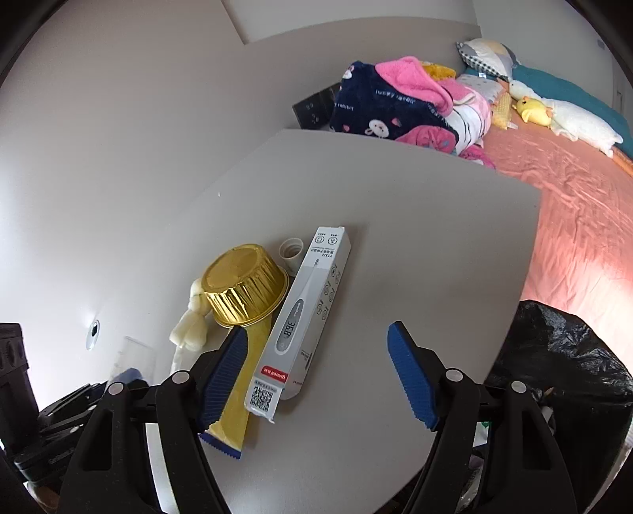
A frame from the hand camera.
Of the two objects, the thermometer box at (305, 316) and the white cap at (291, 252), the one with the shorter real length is the white cap.
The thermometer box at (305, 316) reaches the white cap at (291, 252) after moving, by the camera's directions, 1.5 centimetres left, 4.8 centimetres up and 5.2 centimetres forward.
